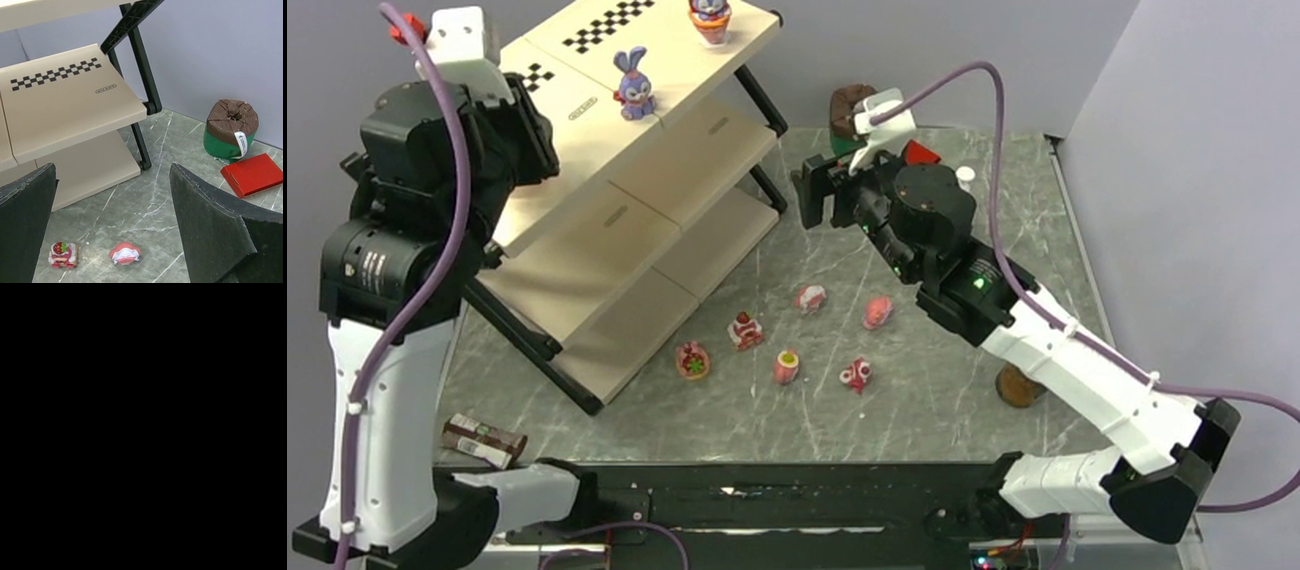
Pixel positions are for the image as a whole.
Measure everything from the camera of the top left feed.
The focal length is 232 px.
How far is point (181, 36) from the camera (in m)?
0.549
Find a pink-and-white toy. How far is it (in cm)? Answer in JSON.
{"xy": [125, 254], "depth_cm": 42.4}
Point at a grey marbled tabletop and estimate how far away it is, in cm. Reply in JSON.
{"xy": [154, 203], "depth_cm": 54.2}
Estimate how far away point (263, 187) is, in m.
0.538
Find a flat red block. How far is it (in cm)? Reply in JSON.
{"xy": [254, 173], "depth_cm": 55.7}
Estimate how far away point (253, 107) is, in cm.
58.8
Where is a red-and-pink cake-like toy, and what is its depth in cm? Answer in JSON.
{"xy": [64, 254], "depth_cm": 42.7}
